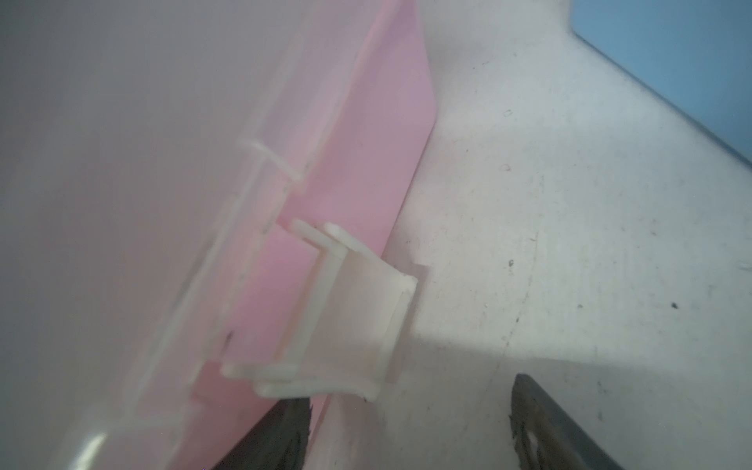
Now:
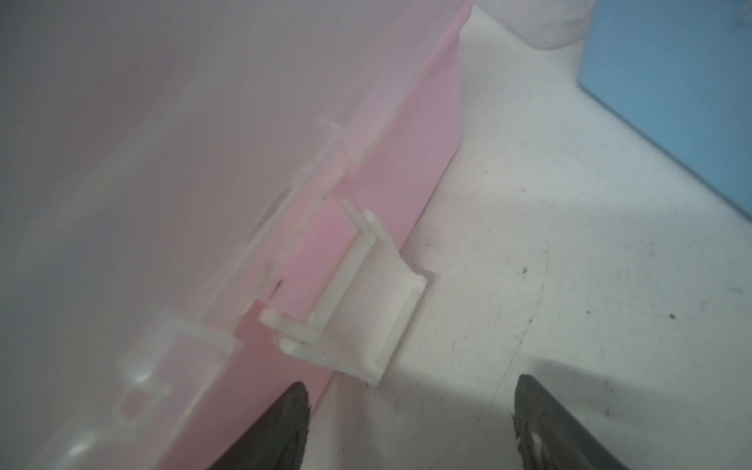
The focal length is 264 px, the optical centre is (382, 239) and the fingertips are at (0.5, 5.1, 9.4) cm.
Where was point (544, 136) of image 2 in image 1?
[531, 99]
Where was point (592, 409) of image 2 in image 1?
[583, 412]
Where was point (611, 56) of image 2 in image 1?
out of view
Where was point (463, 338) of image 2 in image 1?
[448, 343]
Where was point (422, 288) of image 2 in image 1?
[412, 288]
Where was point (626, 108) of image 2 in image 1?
[622, 57]
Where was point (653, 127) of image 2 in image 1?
[654, 78]
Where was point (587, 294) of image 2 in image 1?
[579, 286]
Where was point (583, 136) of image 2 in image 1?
[576, 95]
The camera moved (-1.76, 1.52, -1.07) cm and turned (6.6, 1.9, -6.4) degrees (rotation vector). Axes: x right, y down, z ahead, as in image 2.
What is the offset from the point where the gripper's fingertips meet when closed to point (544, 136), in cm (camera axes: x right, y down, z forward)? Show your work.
Same point in image 1: (531, 99)
Lens distortion: small
Corrected for the turn = (531, 99) rotated by (-6.6, -1.9, 6.4) degrees = (525, 153)
Disparity in x = 525 − 544 = -19 px
Pixels from centre = 525 − 382 = 143 px
Depth = (focal length × move right − pixels from centre × move ahead) / disparity = (264 × (-1.76) − 143 × (-1.07)) / (-19) = (-464.64 − (-153.01)) / (-19) = -311.63 / (-19) = 16.4 cm
Right of the camera ≈ 10.1 cm
Down from the camera ≈ -6.0 cm
Offset = (right, down, depth) − fingertips = (10.1, -6.0, 16.4) − (0.5, 5.1, 9.4) = (9.6, -11.1, 7.0) cm
Between the fingers? no
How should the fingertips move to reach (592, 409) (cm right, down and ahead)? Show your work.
Same point in image 1: (583, 412)
Lens distortion: small
Corrected for the turn = (583, 412) rotated by (-6.6, -1.9, 6.4) degrees = (564, 477)
Disparity in y = 477 − 409 = 68 px
Pixels from centre = 477 − 239 = 238 px
Depth = (focal length × move down − pixels from centre × move ahead) / disparity = (264 × 1.52 − 238 × (-1.07)) / 68 = (401.28 − (-254.66)) / 68 = 655.94 / 68 = 9.6 cm
Right of the camera ≈ 7.7 cm
Down from the camera ≈ 5.8 cm
Offset = (right, down, depth) − fingertips = (7.7, 5.8, 9.6) − (0.5, 5.1, 9.4) = (7.2, 0.7, 0.2) cm
Between the fingers? no
